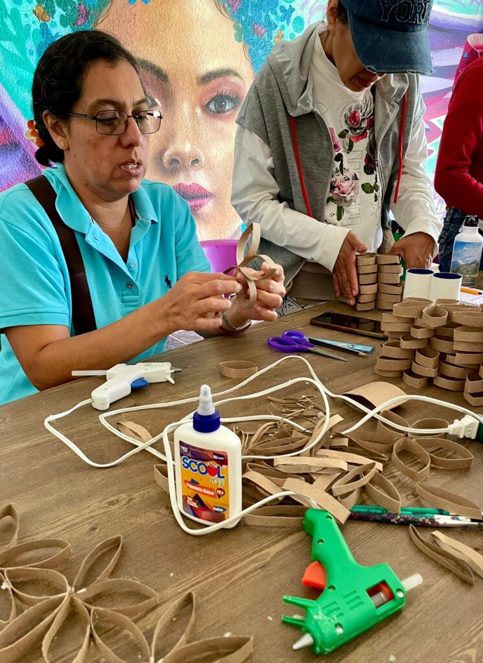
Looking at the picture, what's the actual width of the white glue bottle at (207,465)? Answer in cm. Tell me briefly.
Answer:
It's about 6.6 cm across.
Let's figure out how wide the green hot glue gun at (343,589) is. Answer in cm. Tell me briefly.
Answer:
Just about 12.4 cm.
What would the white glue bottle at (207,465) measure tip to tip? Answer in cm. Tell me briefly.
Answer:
13.5 cm, roughly.
